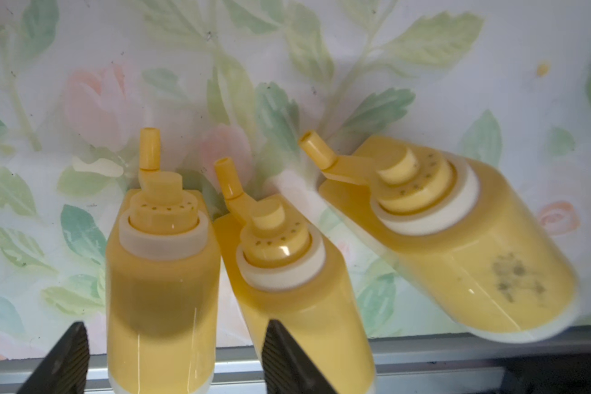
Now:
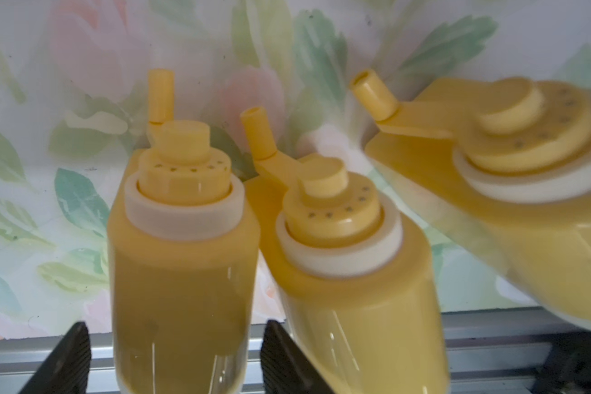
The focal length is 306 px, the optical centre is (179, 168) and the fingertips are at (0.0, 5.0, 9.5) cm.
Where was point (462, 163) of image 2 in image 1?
[375, 205]
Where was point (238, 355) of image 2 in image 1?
[208, 354]
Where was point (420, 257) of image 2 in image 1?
[337, 273]
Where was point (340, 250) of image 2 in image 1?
[278, 269]
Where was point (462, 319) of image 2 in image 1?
[421, 343]
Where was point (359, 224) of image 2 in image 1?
[291, 249]
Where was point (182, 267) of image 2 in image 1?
[160, 279]
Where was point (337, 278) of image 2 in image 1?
[277, 291]
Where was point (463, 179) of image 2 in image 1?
[376, 217]
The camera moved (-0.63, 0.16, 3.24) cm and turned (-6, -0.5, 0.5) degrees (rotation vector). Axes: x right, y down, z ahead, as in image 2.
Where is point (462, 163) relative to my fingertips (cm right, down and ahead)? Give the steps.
In image 1: (375, 205)
Lens distortion: small
Without the rotation = (375, 205) rotated by (6, 0.5, -0.5) degrees = (378, 171)
Parallax in x = 378 - 462 = -84 px
Pixels from centre = 378 - 179 = 199 px
Depth = (focal length * move right - pixels from centre * move ahead) / parallax = (306 * (-0.63) - 199 * 3.24) / (-84) = (-192.78 - 644.76) / (-84) = -837.54 / (-84) = 10.0 cm
Right of the camera = (x - centre x) * depth / focal length = (462 - 179) * 10.0 / 306 = 9.2 cm
Down from the camera = (y - centre y) * depth / focal length = (163 - 168) * 10.0 / 306 = -0.2 cm
Offset = (right, down, depth) - fingertips = (9.2, -0.2, 10.0) - (0.0, 5.0, 9.5) = (9.2, -5.2, 0.5) cm
Between the fingers? no
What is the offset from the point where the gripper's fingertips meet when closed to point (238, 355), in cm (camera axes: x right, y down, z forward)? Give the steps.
In image 1: (208, 354)
Lens distortion: small
Without the rotation = (208, 354) rotated by (6, 0.5, -0.5) degrees = (210, 312)
Parallax in y = 312 - 355 = -43 px
Pixels from centre = 312 - 168 = 144 px
Depth = (focal length * move down - pixels from centre * move ahead) / parallax = (306 * 0.16 - 144 * 3.24) / (-43) = (48.96 - 466.56) / (-43) = -417.6 / (-43) = 9.7 cm
Right of the camera ~ 1.9 cm
Down from the camera ~ 5.6 cm
Offset = (right, down, depth) - fingertips = (1.9, 5.6, 9.7) - (0.0, 5.0, 9.5) = (1.9, 0.6, 0.2) cm
Between the fingers? yes
